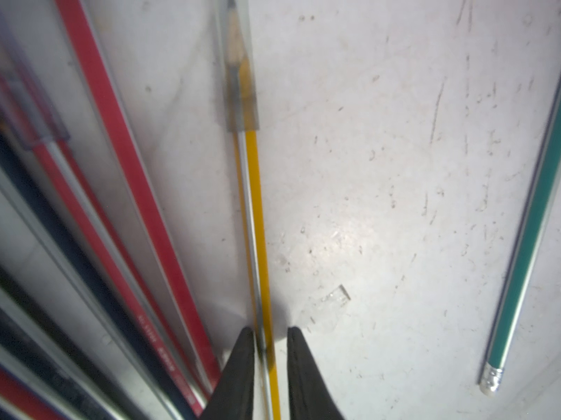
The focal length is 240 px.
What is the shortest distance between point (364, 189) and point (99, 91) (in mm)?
88

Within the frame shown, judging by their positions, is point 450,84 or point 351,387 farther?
point 351,387

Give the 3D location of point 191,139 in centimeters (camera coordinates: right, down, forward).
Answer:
(-2.8, -2.1, 7.3)

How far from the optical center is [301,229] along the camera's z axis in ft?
0.295

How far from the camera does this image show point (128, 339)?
0.081 m

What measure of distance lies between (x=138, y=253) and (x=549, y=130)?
0.554 feet

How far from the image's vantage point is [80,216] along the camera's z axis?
2.64 inches

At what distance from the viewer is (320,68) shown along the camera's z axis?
76 millimetres

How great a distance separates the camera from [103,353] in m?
0.085

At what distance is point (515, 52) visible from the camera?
0.090 m

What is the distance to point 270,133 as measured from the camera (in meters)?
0.078

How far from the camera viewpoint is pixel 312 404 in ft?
0.203

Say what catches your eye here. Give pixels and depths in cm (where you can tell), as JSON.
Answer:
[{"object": "clear cap", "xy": [239, 72]}, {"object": "yellow pencil", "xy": [256, 218], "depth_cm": 8.2}]

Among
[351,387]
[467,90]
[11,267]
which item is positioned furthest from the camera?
[351,387]

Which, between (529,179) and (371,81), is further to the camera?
(529,179)

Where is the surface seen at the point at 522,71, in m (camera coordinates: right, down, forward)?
(0.093, -0.050, 0.092)

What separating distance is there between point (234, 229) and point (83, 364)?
6.9 centimetres
